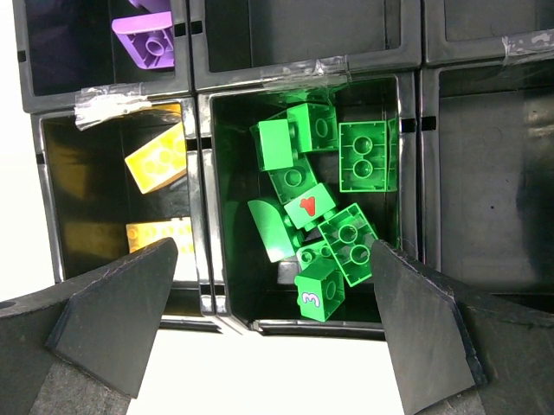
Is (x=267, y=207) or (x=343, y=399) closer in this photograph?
(x=267, y=207)

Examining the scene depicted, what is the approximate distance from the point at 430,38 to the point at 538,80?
0.092 meters

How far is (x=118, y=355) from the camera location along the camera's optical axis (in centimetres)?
10.0

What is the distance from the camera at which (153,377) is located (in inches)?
12.54

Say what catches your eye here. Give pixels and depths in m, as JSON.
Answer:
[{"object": "black tray", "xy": [303, 73], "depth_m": 0.172}, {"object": "purple brick", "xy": [147, 39], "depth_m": 0.243}, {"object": "red heart", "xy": [310, 206], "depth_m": 0.231}]

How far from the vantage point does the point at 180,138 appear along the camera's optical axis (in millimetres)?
256

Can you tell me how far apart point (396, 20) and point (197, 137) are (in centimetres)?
12.2

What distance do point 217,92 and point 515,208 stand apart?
0.695 ft

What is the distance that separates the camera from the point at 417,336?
0.096 m

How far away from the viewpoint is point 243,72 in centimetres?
18.1

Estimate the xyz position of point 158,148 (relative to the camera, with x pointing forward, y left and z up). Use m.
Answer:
(0.262, 0.097, 0.044)

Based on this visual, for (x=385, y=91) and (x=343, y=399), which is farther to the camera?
(x=343, y=399)

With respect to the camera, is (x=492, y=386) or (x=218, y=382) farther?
(x=218, y=382)

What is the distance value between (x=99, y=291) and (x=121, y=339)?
21mm

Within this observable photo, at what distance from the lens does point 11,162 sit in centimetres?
32.2

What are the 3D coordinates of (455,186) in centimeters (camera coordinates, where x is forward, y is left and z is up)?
(23.9, -12.1, 1.4)

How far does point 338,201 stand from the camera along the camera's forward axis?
25.6cm

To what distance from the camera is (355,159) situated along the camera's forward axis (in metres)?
0.235
